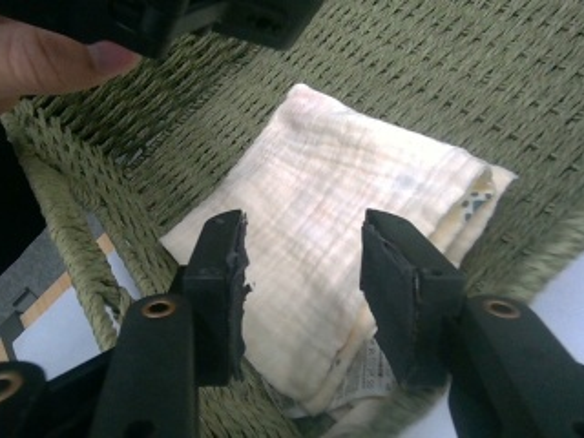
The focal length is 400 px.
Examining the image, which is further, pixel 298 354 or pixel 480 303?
pixel 298 354

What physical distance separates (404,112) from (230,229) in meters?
0.190

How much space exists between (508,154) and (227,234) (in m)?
0.186

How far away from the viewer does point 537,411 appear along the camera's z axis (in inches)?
1.93

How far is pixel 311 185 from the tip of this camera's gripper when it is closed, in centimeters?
11.8

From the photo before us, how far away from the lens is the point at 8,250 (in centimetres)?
106.8

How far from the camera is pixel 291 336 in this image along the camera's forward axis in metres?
0.193

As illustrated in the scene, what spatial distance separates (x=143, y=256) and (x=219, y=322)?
0.458 ft

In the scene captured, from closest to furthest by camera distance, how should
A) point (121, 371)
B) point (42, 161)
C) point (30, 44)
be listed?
1. point (121, 371)
2. point (30, 44)
3. point (42, 161)

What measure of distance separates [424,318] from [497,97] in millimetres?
204

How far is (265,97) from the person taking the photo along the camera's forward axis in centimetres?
29.4

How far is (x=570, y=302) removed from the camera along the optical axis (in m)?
0.185

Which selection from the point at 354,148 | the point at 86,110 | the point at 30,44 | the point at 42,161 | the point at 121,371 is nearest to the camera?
the point at 121,371

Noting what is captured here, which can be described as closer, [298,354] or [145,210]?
[298,354]

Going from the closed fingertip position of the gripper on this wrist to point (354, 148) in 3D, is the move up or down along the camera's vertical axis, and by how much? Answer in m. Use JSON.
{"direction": "up", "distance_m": 0.044}

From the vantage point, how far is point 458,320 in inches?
2.87

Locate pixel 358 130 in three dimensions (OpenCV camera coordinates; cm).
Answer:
(3.5, -4.8, 21.6)

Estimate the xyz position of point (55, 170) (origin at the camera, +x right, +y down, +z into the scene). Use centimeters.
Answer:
(-11.2, -2.3, 18.1)

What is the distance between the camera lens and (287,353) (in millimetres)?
190

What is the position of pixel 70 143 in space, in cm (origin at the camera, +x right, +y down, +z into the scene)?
(-13.8, -4.7, 23.9)

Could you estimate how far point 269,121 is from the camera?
282mm

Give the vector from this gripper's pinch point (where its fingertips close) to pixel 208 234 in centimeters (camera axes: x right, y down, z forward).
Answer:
(-2.1, -0.3, -2.2)

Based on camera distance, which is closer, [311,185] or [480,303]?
[480,303]

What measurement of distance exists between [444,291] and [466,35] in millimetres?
242

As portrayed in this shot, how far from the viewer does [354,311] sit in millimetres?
182

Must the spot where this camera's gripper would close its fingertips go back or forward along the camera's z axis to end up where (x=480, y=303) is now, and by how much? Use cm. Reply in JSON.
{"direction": "back", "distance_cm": 4.1}

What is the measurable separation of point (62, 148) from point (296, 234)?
0.144 metres
